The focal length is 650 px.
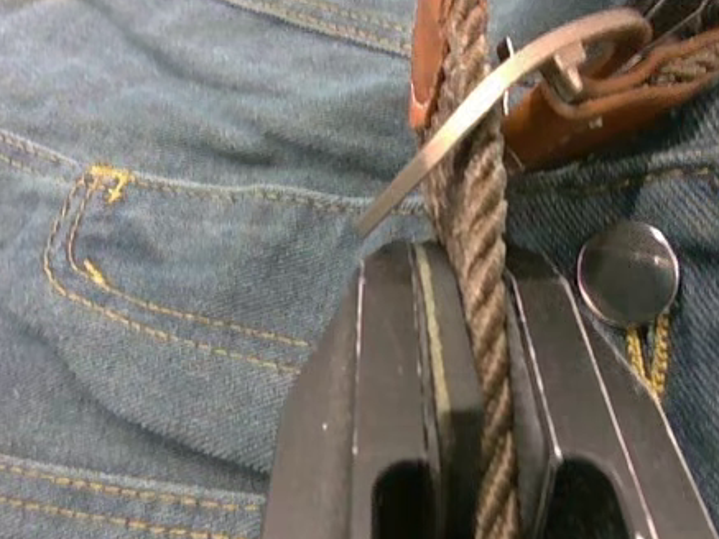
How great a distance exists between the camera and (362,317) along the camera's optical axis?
69 mm

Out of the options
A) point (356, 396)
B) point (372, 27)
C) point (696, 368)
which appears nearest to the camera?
point (356, 396)

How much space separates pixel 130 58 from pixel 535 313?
0.153 meters

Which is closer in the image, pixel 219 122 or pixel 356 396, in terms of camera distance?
pixel 356 396

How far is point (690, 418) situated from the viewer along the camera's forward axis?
3.32 inches

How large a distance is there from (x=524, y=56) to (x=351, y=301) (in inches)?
1.49

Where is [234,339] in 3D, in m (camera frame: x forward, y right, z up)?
(0.112, -0.021, -0.012)

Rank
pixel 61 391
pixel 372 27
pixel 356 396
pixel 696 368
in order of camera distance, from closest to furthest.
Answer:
pixel 356 396 → pixel 696 368 → pixel 61 391 → pixel 372 27

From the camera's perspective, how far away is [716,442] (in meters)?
0.082

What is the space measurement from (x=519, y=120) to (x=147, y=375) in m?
0.072

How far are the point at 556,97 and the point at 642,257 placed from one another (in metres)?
0.026

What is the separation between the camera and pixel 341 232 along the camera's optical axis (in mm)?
117

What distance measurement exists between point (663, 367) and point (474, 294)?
3.7 cm

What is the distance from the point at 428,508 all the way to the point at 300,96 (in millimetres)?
104

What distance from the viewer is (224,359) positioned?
11.0 centimetres

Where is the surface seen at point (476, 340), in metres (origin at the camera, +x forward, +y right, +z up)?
(0.065, 0.012, -0.007)

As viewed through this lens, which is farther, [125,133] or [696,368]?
[125,133]

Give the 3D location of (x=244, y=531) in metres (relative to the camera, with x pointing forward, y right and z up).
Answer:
(0.099, -0.017, -0.039)

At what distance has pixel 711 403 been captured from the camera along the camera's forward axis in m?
0.083

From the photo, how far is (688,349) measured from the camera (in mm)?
86

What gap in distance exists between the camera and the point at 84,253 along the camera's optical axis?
0.431 feet

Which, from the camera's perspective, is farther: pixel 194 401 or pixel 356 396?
pixel 194 401

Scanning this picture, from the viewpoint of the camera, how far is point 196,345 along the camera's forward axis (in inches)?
4.43
